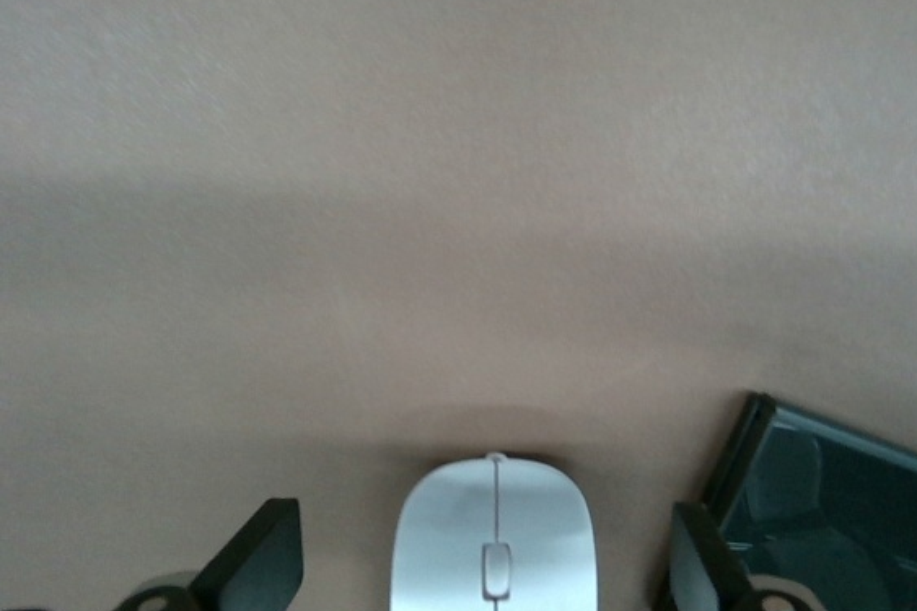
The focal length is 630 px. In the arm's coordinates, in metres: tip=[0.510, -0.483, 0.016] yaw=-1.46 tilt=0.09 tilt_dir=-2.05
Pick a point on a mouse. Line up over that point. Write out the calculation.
Mouse: pixel (492, 572)
Going straight down, the gripper lands at: (486, 532)
Offset right in the image ≈ 0.002 m
Offset up in the image ≈ -0.010 m
Image right, in the arm's axes = (cos(yaw), sin(yaw)) = (cos(-1.46), sin(-1.46)) = (0.111, -0.994)
Image up, in the arm's axes = (-sin(yaw), cos(yaw)) = (0.994, 0.111)
Move = offset right × image right + offset up × image up = 0.002 × (0.111, -0.994) + (-0.010) × (0.994, 0.111) = (-0.010, -0.003) m
Goal = tip + move = (0.510, -0.483) + (-0.010, -0.003) = (0.500, -0.486) m
Distance to move = √((-0.010)² + (-0.003)²) = 0.010 m
Lined up to begin with (within 0.02 m)? 0.010 < 0.02, so yes
